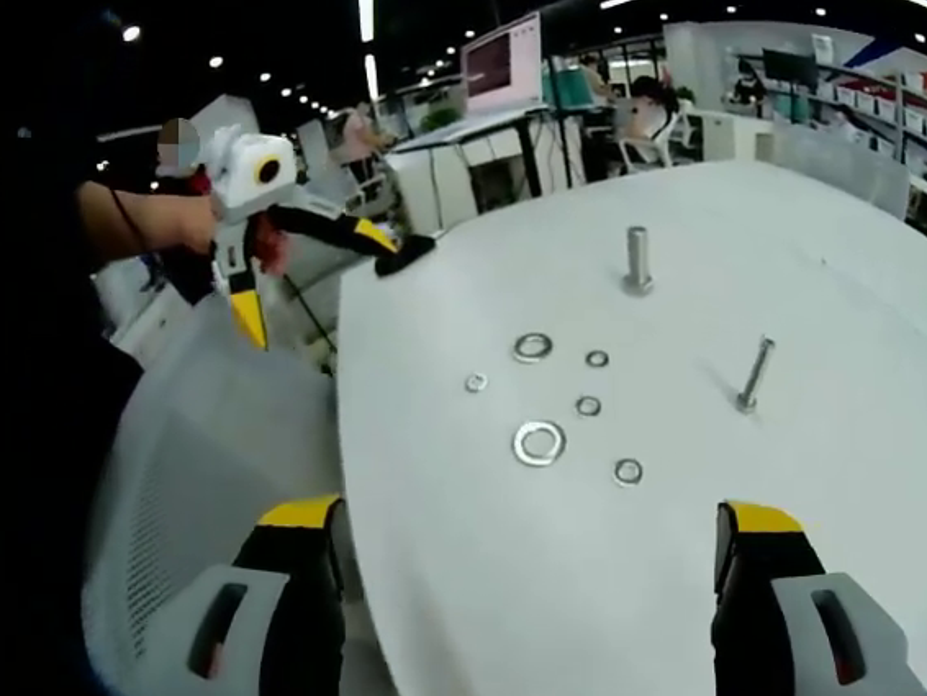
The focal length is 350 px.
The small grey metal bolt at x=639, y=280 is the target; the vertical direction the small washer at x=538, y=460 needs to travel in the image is up.
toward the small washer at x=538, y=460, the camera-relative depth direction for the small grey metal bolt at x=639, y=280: closer
